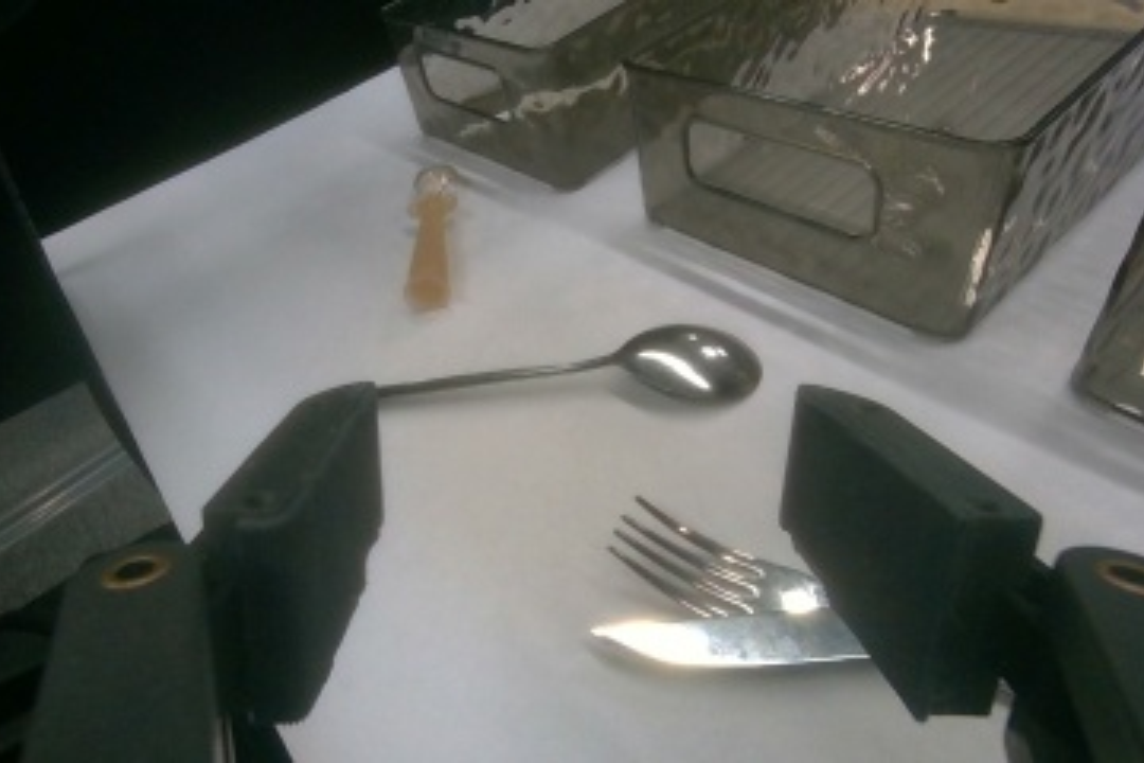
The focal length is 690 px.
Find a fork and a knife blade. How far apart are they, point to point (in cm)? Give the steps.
Fork: pixel (719, 580), depth: about 19.9 cm
Knife blade: pixel (767, 640), depth: about 18.1 cm
Offset in the image plane: about 1.3 cm
Depth offset = 19.9 - 18.1 = 1.8 cm
Total distance = sqrt(offset in the image plane^2 + depth offset^2) = sqrt(1.3^2 + 1.8^2) = 2.2 cm
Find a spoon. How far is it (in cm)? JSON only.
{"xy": [691, 360], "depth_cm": 25.5}
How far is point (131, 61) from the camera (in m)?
1.008
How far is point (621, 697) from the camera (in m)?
0.184
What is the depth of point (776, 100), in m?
0.233
